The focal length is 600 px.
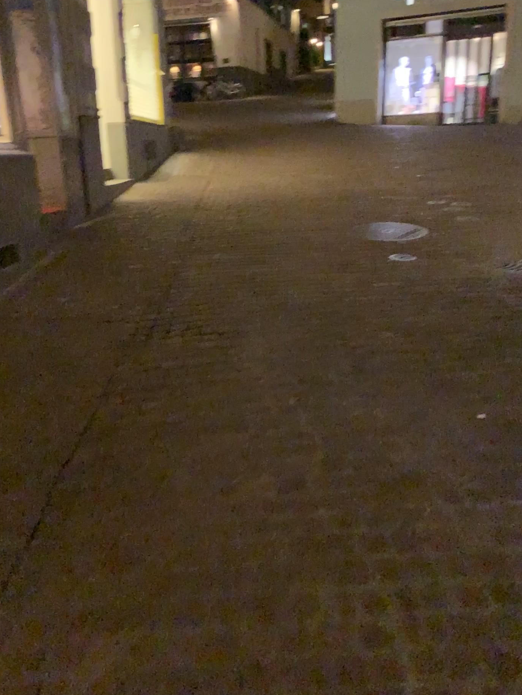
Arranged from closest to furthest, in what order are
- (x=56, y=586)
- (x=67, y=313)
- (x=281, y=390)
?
1. (x=56, y=586)
2. (x=281, y=390)
3. (x=67, y=313)

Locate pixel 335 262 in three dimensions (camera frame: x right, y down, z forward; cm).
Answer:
(58, -67, 468)

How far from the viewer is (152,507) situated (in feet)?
6.77

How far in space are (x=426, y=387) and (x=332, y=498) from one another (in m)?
0.95

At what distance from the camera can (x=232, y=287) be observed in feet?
13.7

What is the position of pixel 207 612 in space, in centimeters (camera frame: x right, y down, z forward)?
(-15, 72, 165)

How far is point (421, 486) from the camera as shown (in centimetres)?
213

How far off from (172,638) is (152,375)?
62.2 inches

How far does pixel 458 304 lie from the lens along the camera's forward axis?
3762 millimetres

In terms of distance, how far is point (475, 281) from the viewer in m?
4.14

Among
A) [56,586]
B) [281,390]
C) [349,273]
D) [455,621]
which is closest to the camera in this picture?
[455,621]

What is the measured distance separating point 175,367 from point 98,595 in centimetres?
149

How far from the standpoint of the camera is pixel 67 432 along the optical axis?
2531 millimetres

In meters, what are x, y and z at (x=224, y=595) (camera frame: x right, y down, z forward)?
(-0.10, 0.69, 1.70)

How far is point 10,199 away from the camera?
4.48m

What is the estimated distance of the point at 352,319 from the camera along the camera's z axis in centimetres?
358

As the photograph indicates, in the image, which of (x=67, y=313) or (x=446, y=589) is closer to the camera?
(x=446, y=589)

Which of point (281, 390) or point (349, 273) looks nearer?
point (281, 390)

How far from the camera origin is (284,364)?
305cm

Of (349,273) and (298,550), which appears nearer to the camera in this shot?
(298,550)

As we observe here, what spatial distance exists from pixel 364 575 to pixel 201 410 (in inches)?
44.9

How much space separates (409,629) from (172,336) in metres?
2.22

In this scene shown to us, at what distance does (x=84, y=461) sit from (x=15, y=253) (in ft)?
9.58
